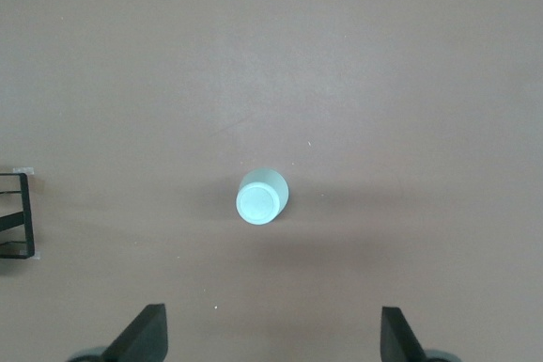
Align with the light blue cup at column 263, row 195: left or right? Looks like left.
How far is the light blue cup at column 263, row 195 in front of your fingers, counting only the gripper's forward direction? About 30.7 centimetres along the axis.
